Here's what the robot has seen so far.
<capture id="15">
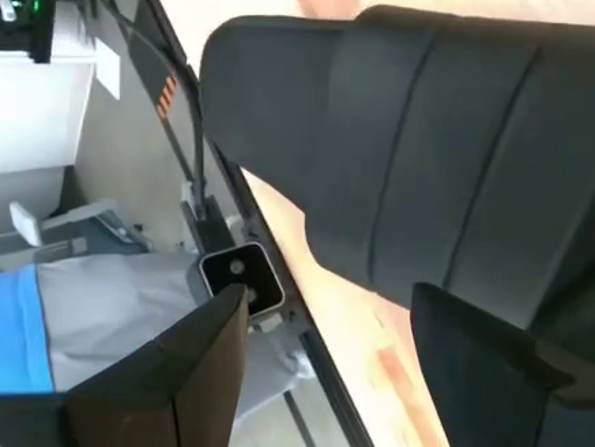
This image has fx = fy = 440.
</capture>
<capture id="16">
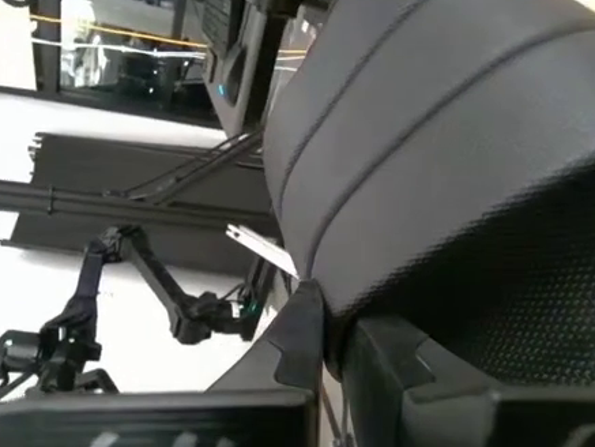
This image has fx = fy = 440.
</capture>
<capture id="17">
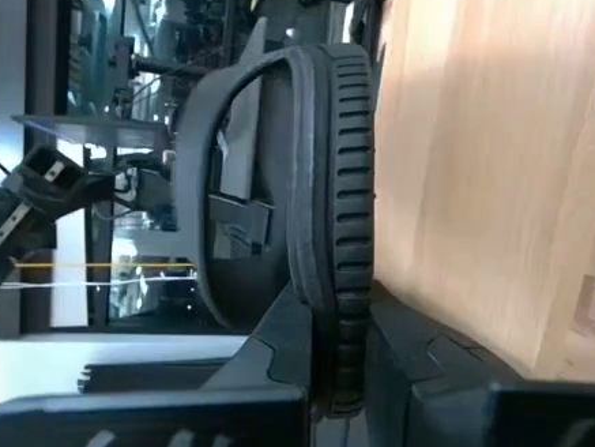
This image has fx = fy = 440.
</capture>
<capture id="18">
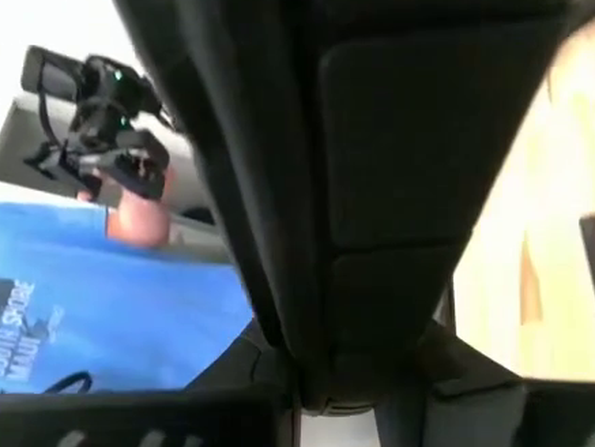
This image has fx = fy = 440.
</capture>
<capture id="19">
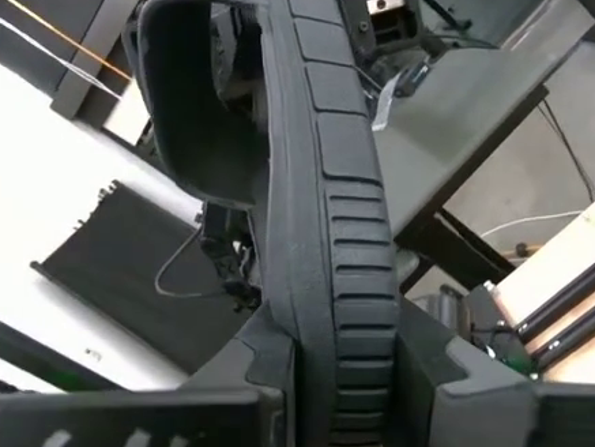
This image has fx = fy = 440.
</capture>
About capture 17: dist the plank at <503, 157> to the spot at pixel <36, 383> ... 397.0 centimeters.
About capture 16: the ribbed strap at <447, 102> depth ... 9.1 centimeters.
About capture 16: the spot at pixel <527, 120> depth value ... 7.9 centimeters.
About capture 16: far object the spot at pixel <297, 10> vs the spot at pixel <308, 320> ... The spot at pixel <297, 10>.
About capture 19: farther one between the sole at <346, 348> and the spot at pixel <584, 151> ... The spot at pixel <584, 151>.
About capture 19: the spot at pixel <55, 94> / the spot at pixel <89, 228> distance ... 109.9 centimeters.
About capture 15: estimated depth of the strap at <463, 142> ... 11.4 centimeters.
